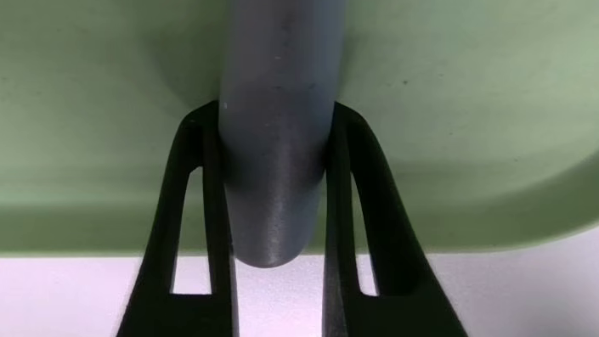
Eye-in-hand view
### How far from the camera would you say the spot at pixel x=593, y=3 is?
11.4 centimeters

### How far from the camera would you say the spot at pixel x=404, y=73 is?
12.3 centimeters

### How far from the camera would you say the peeler at x=280, y=160 is?
11.6 centimeters

### How far from the camera would you say the spot at pixel x=461, y=240 is?
15.2 centimeters

### How far from the camera would you say the spot at pixel x=280, y=10 is?
9.4 centimeters

### How far from the camera would you say the spot at pixel x=500, y=329 is?
22.6 centimeters

### Where along the depth axis is the spot at pixel x=324, y=124, counting from the camera?
11.4 centimeters

### How far from the peeler at x=280, y=160 is the spot at pixel x=500, y=329?
15.0 centimeters

